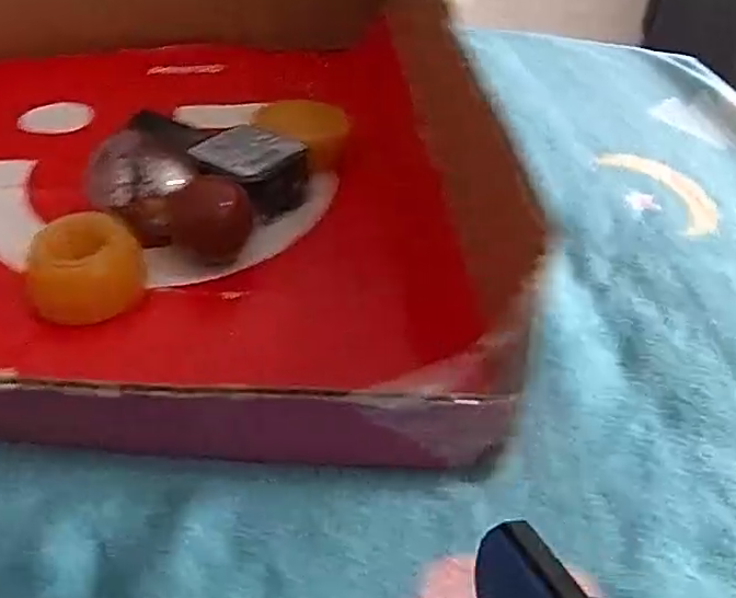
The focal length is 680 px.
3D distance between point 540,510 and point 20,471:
13 centimeters.
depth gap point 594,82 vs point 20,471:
23 centimeters.
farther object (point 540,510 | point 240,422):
Point 540,510.
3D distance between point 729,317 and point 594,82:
20 centimeters.
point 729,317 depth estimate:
22 centimeters.
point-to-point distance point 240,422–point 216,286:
8 centimeters.
